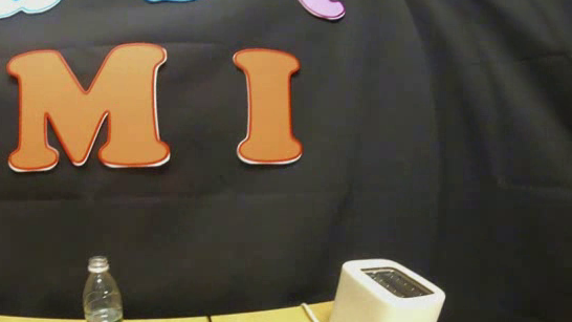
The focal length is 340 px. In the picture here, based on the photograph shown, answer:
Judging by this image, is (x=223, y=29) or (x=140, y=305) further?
(x=223, y=29)

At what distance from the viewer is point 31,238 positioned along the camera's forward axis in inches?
20.29

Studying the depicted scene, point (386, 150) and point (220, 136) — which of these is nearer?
point (220, 136)

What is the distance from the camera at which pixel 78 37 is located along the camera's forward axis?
1.878 feet

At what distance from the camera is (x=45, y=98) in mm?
539

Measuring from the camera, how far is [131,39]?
620mm

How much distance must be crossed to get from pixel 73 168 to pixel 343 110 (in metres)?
0.63

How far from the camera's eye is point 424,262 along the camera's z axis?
0.93m

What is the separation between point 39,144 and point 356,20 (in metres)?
0.88

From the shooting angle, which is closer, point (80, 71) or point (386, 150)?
point (80, 71)

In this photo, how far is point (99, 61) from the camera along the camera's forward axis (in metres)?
0.59

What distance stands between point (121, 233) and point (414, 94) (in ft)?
2.90

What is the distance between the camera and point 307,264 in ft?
2.51

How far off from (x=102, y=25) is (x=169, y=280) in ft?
2.14

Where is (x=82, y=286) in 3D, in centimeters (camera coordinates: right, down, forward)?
(-41.3, 30.2, 55.8)

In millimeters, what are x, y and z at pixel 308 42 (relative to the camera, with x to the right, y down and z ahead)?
(80, -327, 789)

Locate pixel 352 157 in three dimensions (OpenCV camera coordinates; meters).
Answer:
(0.167, -0.013, 0.818)

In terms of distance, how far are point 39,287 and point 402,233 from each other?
932mm

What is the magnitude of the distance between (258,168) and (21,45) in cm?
60.4

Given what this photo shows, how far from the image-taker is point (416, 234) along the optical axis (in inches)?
35.76

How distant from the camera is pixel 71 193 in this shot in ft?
1.83
